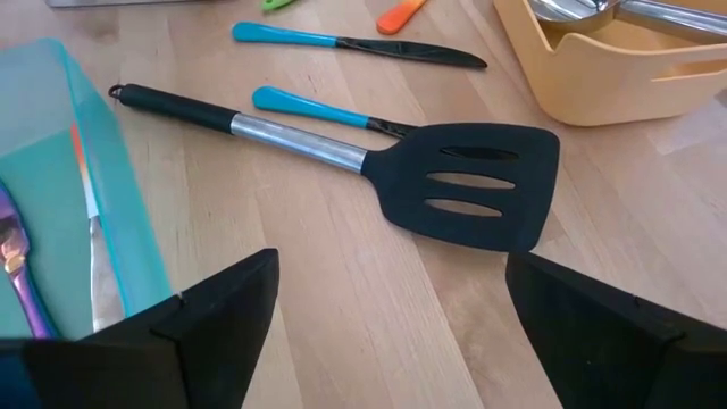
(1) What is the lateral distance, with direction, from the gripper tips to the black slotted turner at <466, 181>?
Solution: 5.9 cm to the right, approximately.
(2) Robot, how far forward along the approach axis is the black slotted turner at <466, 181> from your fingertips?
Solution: The black slotted turner at <466, 181>: 14.0 cm.
